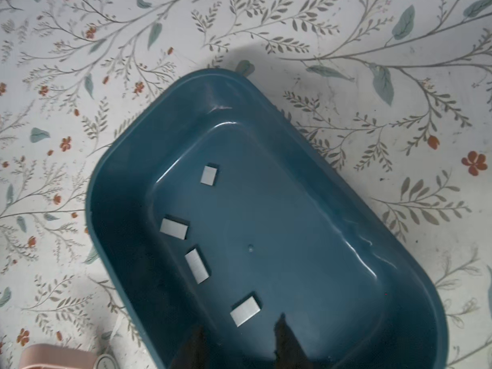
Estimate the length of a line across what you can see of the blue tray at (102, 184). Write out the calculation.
Real size ~ 16.3 cm
Edges: (158, 368), (355, 193)
Size in the image = sqrt((355 - 158)**2 + (368 - 193)**2) = 264 px
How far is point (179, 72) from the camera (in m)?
0.290
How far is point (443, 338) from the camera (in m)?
0.140
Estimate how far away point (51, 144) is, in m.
0.322
